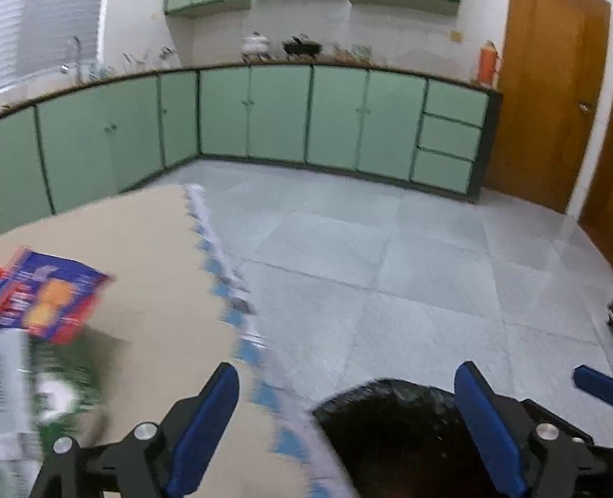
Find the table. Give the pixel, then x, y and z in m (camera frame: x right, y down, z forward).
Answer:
(156, 266), at (-0.143, 0.013, 0.282)

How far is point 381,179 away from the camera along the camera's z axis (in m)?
2.064

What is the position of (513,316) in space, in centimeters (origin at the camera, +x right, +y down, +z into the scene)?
(75.0, 23.2, 97.8)

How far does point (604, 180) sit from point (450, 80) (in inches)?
58.96

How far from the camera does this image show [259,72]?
2.000 meters

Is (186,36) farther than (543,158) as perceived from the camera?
Yes

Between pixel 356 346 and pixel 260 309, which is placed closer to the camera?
pixel 356 346

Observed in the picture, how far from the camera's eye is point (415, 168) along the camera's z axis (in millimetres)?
1943

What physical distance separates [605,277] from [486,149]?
3.511 ft

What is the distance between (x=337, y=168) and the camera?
2147mm

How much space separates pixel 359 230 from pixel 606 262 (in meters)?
1.670

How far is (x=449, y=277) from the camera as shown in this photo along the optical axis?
1177 mm

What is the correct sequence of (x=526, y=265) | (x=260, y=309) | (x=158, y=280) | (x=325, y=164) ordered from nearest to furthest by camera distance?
(x=158, y=280), (x=260, y=309), (x=526, y=265), (x=325, y=164)

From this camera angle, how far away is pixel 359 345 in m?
0.871

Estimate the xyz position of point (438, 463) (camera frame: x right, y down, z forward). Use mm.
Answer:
(194, 325, 378)

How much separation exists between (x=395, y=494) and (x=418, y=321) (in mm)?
627

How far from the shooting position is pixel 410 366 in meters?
0.802

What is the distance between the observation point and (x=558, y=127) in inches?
71.33
